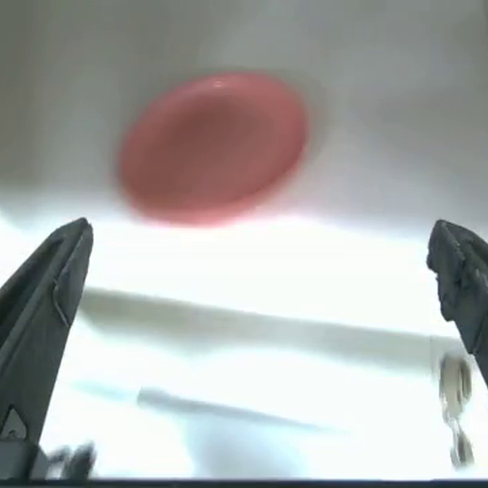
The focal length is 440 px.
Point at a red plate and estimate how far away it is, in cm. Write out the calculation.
Position in the image: (214, 143)
Opposite edges: (125, 192), (302, 103)
Size in pixels = sqrt((302 - 125)^2 + (192 - 103)^2) = 198 px
Real size ≈ 16.8 cm
Depth = focal length * real size / size in pixels = 440 * 16.8 / 198 = 37.3 cm
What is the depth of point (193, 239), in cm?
32.9
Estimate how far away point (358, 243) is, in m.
0.309
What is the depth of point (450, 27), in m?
0.426
